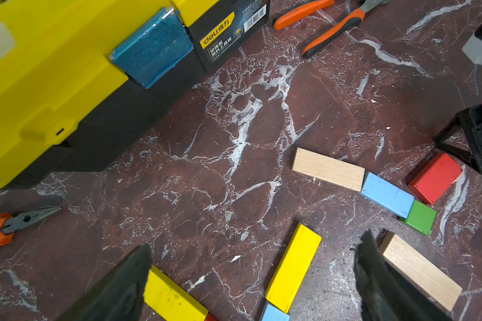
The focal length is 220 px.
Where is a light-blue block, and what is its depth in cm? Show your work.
Position in the image: (380, 191)
Edges: (381, 205), (393, 184)
Size in the image = sqrt((393 - 381)^2 + (205 - 184)^2) = 24 px
Physical size ≈ 3.0 cm
Distance from the camera = focal length * physical size / size in the image = 220 * 3.0 / 24 = 27.5 cm
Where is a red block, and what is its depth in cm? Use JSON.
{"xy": [437, 176], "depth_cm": 28.3}
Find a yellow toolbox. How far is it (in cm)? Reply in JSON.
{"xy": [85, 23], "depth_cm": 15.5}
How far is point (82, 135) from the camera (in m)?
0.214
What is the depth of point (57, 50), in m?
0.154
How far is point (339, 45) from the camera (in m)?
0.341
